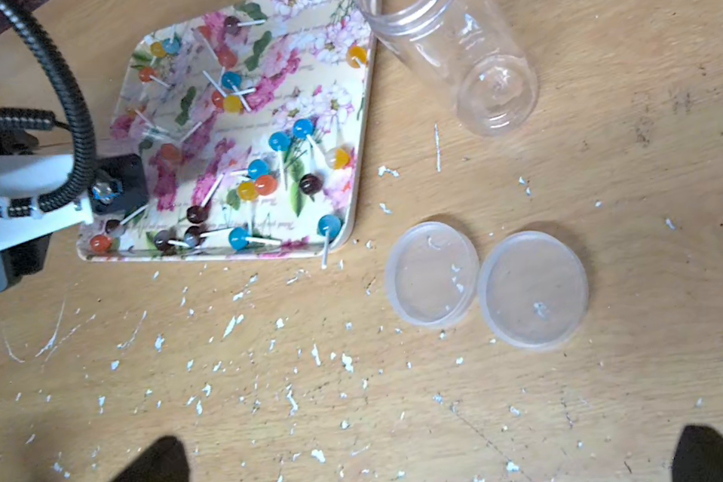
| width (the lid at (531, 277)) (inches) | 2.2 |
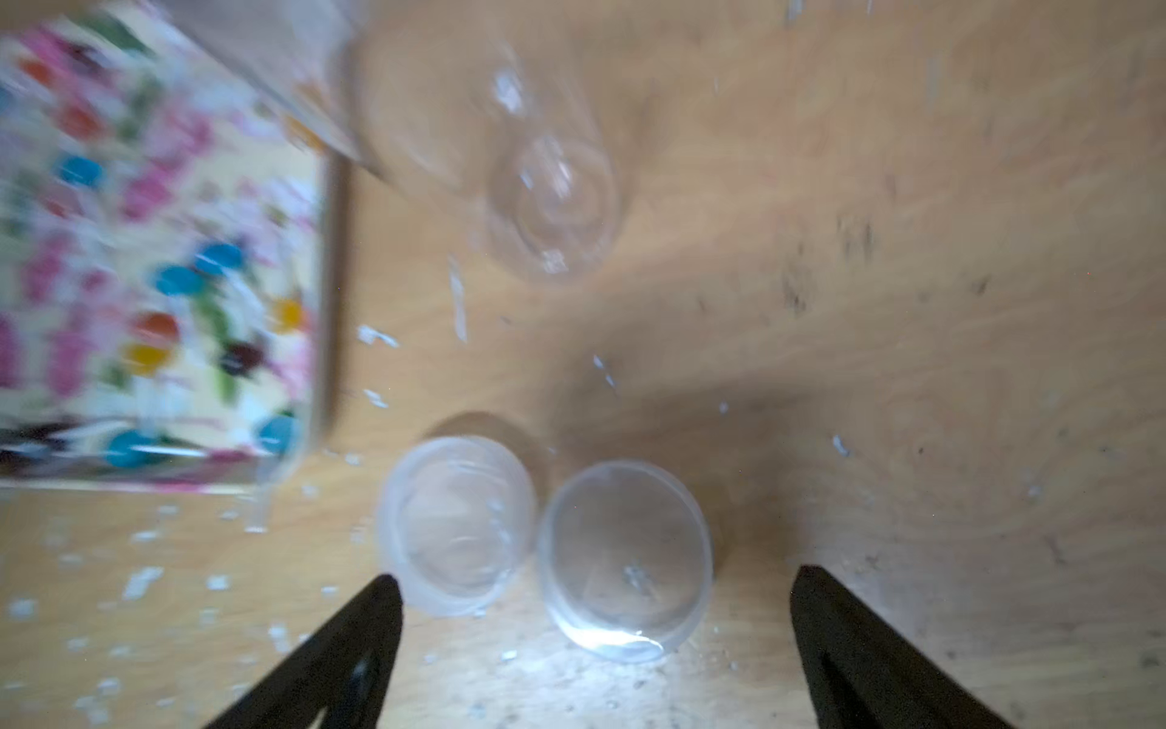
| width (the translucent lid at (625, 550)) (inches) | 2.2 |
